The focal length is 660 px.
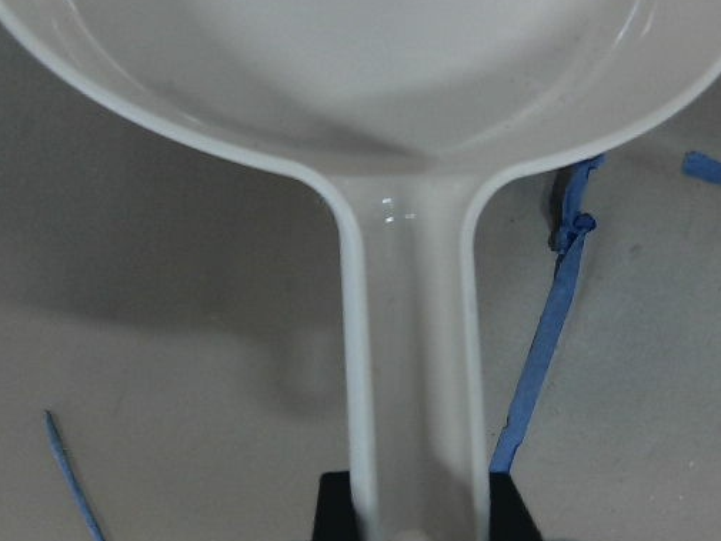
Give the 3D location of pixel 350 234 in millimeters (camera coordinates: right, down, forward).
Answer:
(-2, -8, 146)

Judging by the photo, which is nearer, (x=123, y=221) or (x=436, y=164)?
(x=436, y=164)

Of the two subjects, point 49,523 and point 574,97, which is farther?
point 49,523

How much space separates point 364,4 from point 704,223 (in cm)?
15.5

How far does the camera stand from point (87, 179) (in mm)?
226

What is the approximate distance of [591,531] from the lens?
27.9 centimetres

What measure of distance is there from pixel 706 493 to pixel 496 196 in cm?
16.2

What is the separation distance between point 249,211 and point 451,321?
0.11 meters

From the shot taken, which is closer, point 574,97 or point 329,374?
point 574,97

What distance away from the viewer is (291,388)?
24.9 cm

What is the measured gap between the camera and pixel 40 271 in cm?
22.9

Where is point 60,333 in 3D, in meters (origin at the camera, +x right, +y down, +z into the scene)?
(-0.106, 0.022, 0.234)

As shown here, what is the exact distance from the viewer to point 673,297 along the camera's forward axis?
262 mm

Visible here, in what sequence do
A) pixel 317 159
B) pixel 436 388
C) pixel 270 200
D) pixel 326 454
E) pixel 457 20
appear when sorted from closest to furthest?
1. pixel 436 388
2. pixel 317 159
3. pixel 457 20
4. pixel 270 200
5. pixel 326 454

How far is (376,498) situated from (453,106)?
128mm

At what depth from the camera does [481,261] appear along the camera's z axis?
24.9 cm

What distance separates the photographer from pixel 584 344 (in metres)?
0.26

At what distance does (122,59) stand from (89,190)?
2.17 inches

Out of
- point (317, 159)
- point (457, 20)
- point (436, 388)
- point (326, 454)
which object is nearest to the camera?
point (436, 388)

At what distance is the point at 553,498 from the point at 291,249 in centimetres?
15.0

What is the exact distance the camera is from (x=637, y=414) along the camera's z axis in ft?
0.89

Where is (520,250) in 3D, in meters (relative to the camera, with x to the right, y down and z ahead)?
(0.060, -0.008, 0.250)

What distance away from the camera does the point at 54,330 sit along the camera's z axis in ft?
0.77
